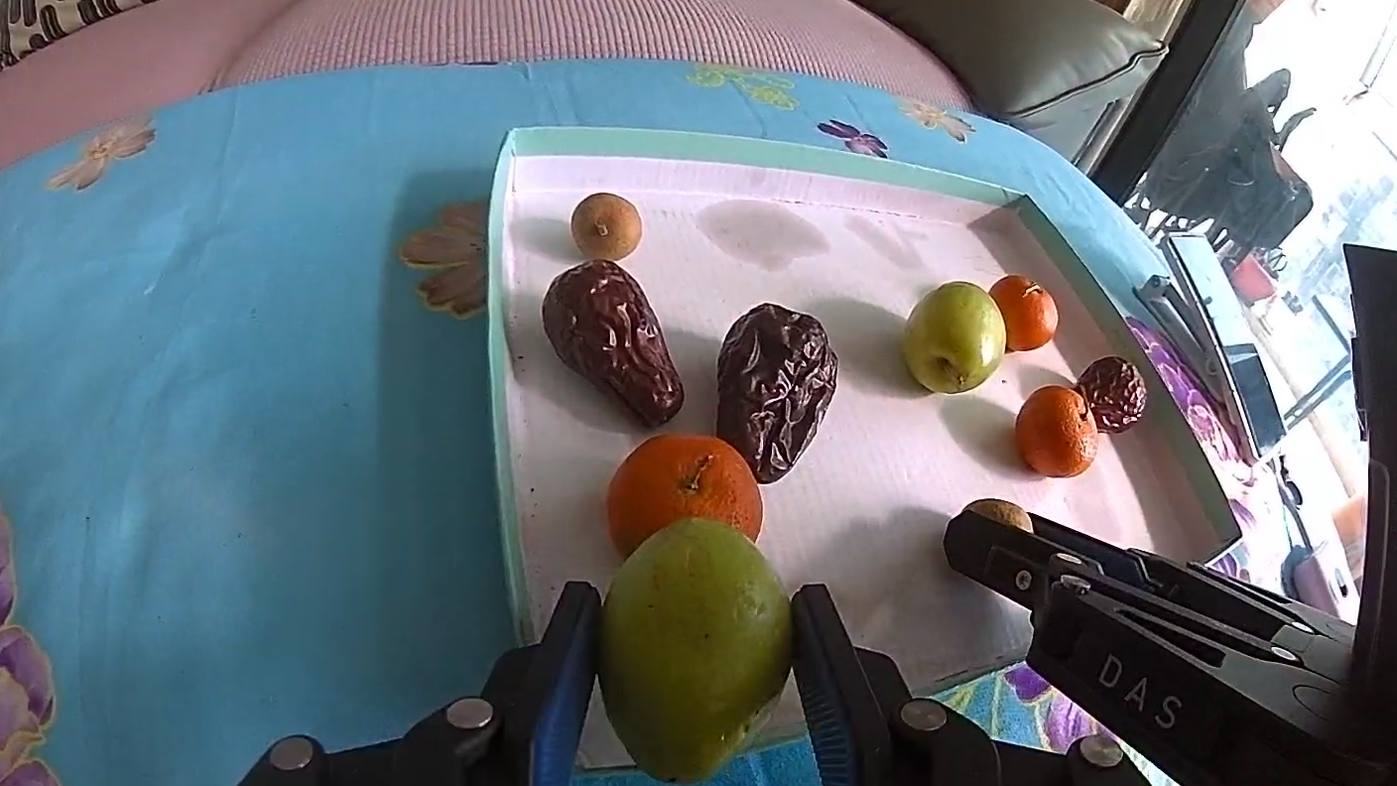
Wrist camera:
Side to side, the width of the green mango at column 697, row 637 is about 34 millimetres.
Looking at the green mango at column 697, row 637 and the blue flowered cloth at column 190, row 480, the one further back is the blue flowered cloth.
